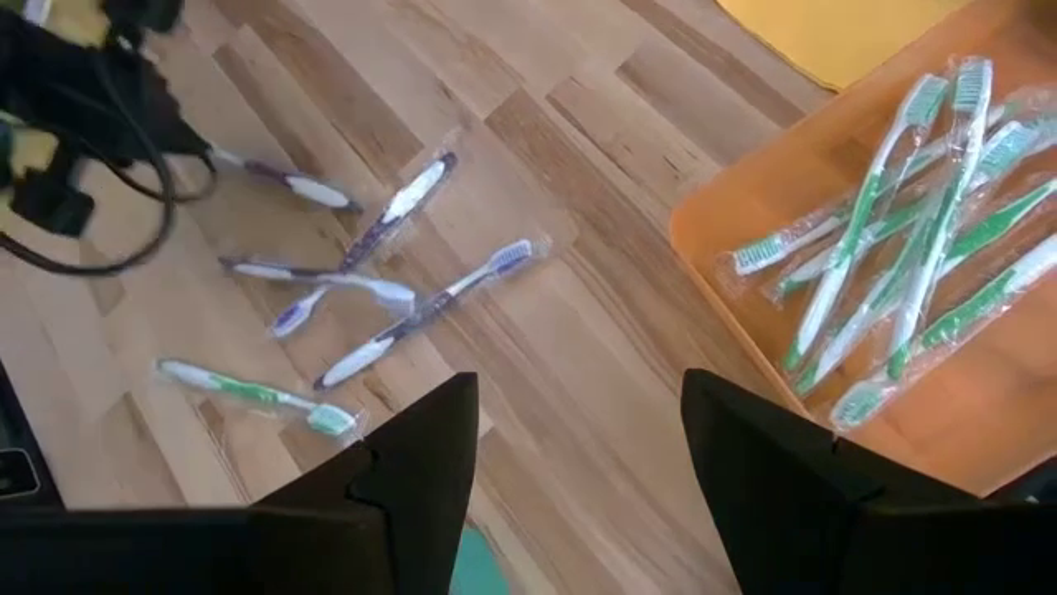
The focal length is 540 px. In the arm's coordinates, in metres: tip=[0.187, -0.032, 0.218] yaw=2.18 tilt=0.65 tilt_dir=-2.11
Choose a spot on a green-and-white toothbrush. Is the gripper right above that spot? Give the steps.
Green-and-white toothbrush: pixel (966, 319)
Spot straight below the gripper: (668, 408)
Error right in the picture ≈ 0.162 m
Error up in the picture ≈ 0.048 m
Picture right, in the arm's axes = (cos(yaw), sin(yaw)) = (cos(2.18), sin(2.18)) = (-0.572, 0.820)
Picture up, in the arm's axes = (-sin(yaw), cos(yaw)) = (-0.820, -0.572)
Move = error right × picture right + error up × picture up = 0.162 × (-0.572, 0.820) + 0.048 × (-0.820, -0.572) = (-0.132, 0.105) m
Goal = tip + move = (0.187, -0.032) + (-0.132, 0.105) = (0.055, 0.073) m
Distance to move = √((-0.132)² + 0.105²) = 0.169 m
Lined up (within 0.02 m)? 0.169 ≥ 0.02, so no
